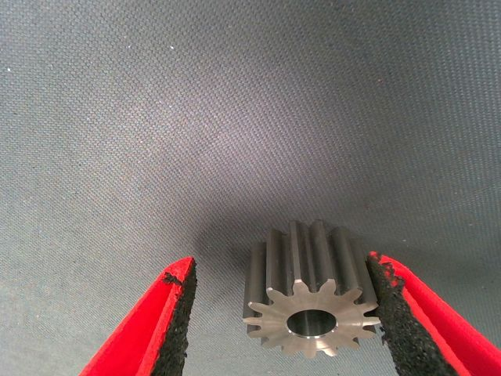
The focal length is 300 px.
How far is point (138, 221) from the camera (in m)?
0.10
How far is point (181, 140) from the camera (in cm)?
8.6
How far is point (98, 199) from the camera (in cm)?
9.5
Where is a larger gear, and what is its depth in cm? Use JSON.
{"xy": [310, 294], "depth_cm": 7.9}
